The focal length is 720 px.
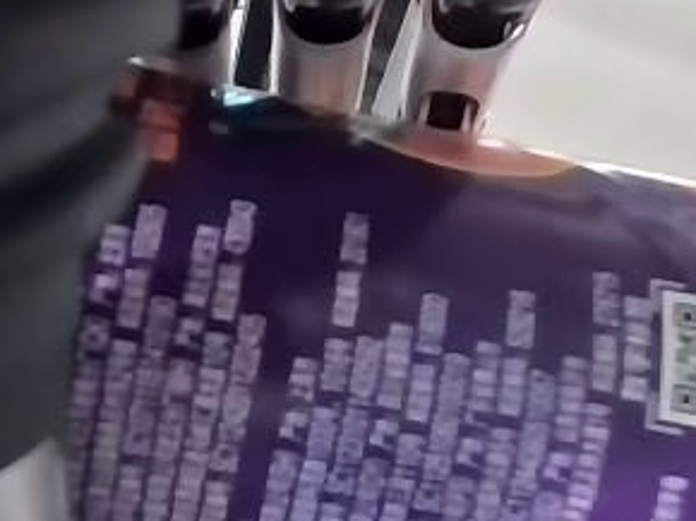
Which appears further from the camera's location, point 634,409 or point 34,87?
point 634,409

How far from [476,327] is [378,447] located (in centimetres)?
1.8

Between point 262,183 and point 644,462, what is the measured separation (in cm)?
5.5

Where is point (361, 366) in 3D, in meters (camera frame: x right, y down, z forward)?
(0.001, 0.012, 0.085)

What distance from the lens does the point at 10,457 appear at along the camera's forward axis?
0.058 metres

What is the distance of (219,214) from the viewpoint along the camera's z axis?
0.085 meters

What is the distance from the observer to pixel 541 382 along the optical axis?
0.091 m

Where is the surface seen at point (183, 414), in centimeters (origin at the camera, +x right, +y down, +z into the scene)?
(-1.8, 1.8, 8.0)

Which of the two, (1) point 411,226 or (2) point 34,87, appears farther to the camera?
(1) point 411,226

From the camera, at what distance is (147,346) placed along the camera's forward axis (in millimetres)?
80

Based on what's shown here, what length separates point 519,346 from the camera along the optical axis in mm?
91

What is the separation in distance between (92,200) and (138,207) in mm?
25

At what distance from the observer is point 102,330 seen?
0.257 feet

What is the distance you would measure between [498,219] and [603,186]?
0.74 inches

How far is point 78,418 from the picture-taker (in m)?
0.078

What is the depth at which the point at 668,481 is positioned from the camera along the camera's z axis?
9.2cm

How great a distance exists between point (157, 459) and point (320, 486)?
0.76 inches

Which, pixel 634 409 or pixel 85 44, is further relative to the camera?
pixel 634 409

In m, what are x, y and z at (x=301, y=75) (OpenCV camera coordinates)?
(-0.008, -0.032, 0.131)

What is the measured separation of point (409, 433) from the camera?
3.39 inches
